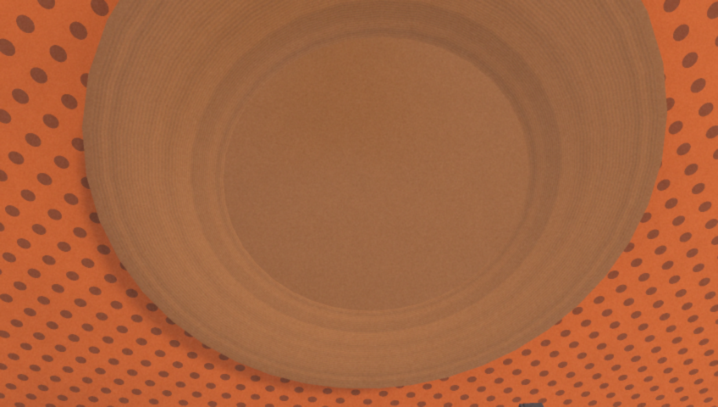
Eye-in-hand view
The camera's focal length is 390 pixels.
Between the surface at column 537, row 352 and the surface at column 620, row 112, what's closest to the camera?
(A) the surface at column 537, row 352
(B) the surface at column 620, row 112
B
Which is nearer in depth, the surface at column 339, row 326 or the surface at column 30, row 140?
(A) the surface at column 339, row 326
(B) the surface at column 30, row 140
B
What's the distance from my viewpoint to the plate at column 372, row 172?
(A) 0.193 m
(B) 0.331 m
A
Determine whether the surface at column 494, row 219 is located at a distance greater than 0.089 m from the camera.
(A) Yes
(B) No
A
